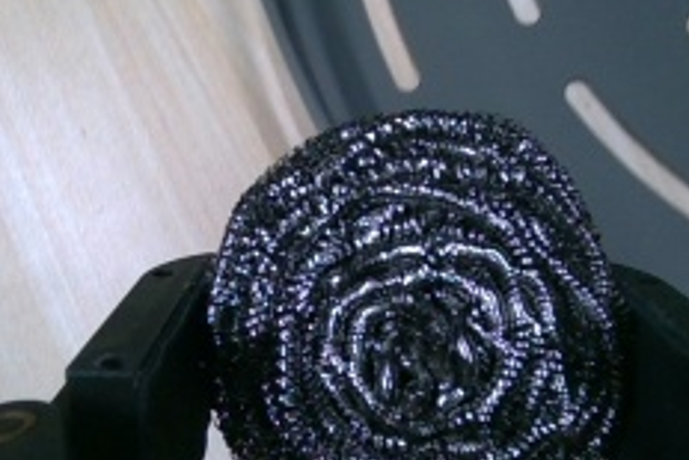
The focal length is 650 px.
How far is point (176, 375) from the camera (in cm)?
7.4
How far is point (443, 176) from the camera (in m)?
0.066
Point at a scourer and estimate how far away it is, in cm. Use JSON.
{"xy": [417, 384], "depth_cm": 6.5}
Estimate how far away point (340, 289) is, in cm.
6.7
